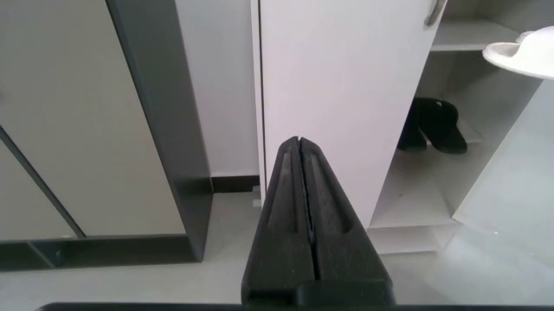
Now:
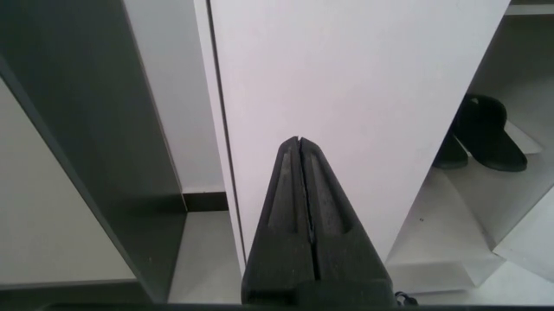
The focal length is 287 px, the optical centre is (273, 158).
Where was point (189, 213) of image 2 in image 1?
[214, 194]
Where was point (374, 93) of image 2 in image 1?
[356, 102]
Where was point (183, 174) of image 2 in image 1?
[213, 161]
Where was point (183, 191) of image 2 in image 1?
[211, 175]
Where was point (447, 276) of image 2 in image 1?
[421, 240]
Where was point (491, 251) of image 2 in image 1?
[451, 218]
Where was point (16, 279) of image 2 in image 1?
[102, 235]
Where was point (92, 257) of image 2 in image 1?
[159, 217]
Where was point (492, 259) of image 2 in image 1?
[452, 224]
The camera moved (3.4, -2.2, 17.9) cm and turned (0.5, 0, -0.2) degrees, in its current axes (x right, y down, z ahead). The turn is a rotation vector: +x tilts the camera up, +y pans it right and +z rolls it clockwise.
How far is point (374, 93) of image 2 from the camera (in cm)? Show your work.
Match in image 1: (356, 102)
Lens distortion: small
Corrected for the turn = (356, 102) rotated by (-0.5, 0, 0.2) degrees = (356, 105)
Parallax in x = 356 − 374 = -18 px
Pixels from centre = 356 − 273 = 83 px
Depth = (focal length × move right − pixels from centre × move ahead) ÷ parallax = (287 × 3.4 − 83 × 17.9) ÷ (-18) = (975.8 − 1485.7) ÷ (-18) = -509.9 ÷ (-18) = 28.3 cm
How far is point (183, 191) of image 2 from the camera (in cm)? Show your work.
Match in image 1: (211, 175)
Lens distortion: small
Corrected for the turn = (211, 175) rotated by (-0.5, 0, 0.2) degrees = (211, 177)
Parallax in x = 211 − 183 = 28 px
Pixels from centre = 211 − 273 = -62 px
Depth = (focal length × move right − pixels from centre × move ahead) ÷ parallax = (287 × 3.4 − (-62) × 17.9) ÷ 28 = (975.8 − (-1109.8)) ÷ 28 = 2085.6 ÷ 28 = 74.5 cm
